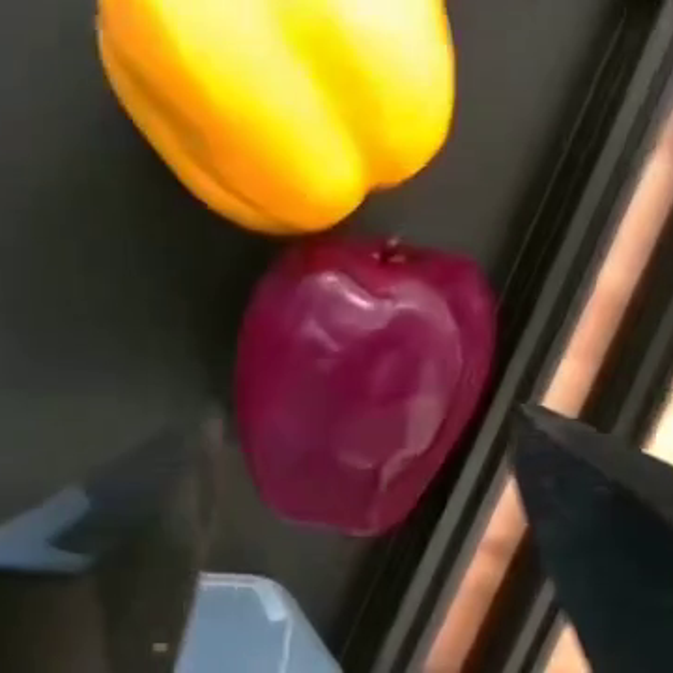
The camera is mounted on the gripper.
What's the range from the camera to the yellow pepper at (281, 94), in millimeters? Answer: 127 mm
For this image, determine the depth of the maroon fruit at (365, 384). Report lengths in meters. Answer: 0.147 m
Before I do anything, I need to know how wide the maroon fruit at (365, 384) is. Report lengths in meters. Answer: 0.064 m
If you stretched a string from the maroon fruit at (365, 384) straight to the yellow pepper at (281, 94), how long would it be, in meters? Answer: 0.067 m
